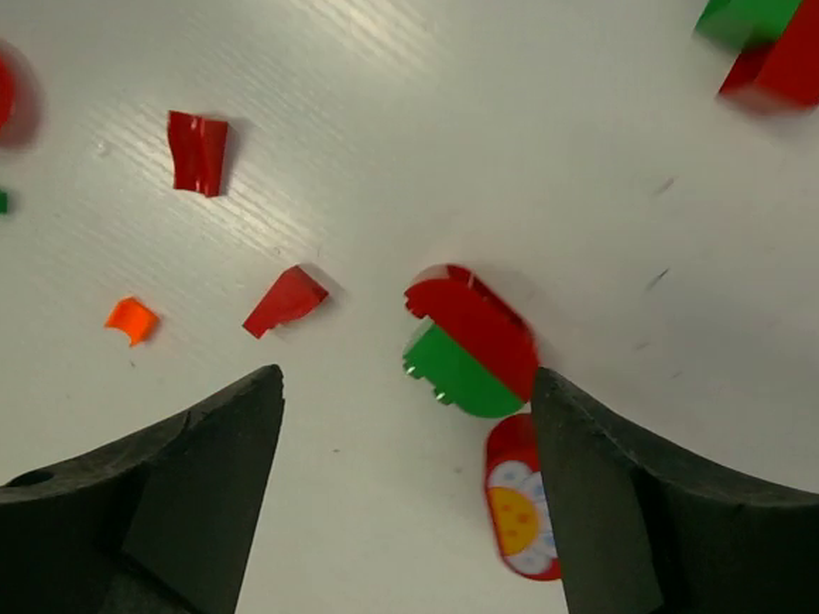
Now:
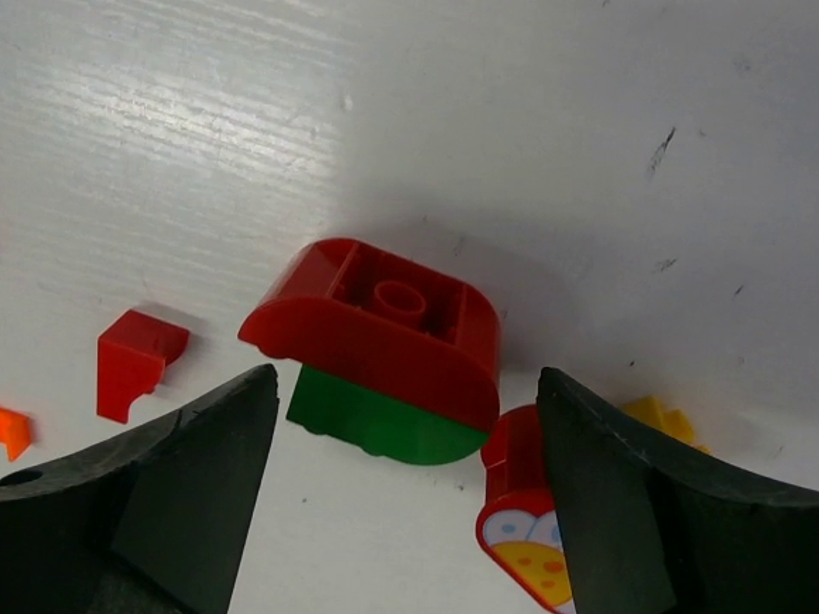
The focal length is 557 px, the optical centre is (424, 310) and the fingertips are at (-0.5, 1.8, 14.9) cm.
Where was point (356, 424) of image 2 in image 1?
[445, 375]
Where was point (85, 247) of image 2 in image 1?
[292, 217]
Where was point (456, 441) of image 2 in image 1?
[503, 402]
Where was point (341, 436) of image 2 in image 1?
[432, 381]
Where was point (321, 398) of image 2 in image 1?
[433, 350]
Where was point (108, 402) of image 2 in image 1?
[256, 320]
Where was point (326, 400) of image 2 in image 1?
[436, 352]
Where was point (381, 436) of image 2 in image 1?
[457, 388]
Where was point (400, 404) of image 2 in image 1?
[480, 368]
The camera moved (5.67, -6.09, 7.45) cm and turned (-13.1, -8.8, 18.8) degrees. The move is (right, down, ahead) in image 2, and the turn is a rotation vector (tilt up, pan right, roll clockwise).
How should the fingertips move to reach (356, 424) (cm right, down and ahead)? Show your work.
In image 1: (445, 375)
Lens distortion: small
Corrected for the turn = (445, 375) rotated by (13.1, 8.8, -18.8) degrees = (530, 224)
Parallax in y = 224 − 424 = -200 px
Pixels from centre = 224 − 310 = -86 px
Depth = (focal length × move down − pixels from centre × move ahead) / parallax = (557 × (-6.09) − (-86) × 7.45) / (-200) = (-3392.13 − (-640.7)) / (-200) = -2751.43 / (-200) = 13.8 cm
Right of the camera = (x − centre x) × depth / focal length = (356 − 424) × 13.8 / 557 = -1.7 cm
Down from the camera = (y − centre y) × depth / focal length = (424 − 310) × 13.8 / 557 = 2.8 cm
From the fingertips = (right, down, depth) − fingertips = (-1.7, 2.8, 13.8) − (-0.5, 1.8, 14.9) = (-1.2, 1.0, -1.1) cm
Between the fingers? yes
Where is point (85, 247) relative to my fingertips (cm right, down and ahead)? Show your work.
In image 1: (292, 217)
Lens distortion: small
Corrected for the turn = (292, 217) rotated by (13.1, 8.8, -18.8) degrees = (329, 122)
Parallax in x = 329 − 85 = 244 px
Pixels from centre = 329 − 424 = -95 px
Depth = (focal length × move right − pixels from centre × move ahead) / parallax = (557 × 5.67 − (-95) × 7.45) / 244 = (3158.19 − (-707.75)) / 244 = 3865.94 / 244 = 15.8 cm
Right of the camera = (x − centre x) × depth / focal length = (85 − 424) × 15.8 / 557 = -9.6 cm
Down from the camera = (y − centre y) × depth / focal length = (247 − 310) × 15.8 / 557 = -1.8 cm
From the fingertips = (right, down, depth) − fingertips = (-9.6, -1.8, 15.8) − (-0.5, 1.8, 14.9) = (-9.1, -3.6, 0.9) cm
Between the fingers? no
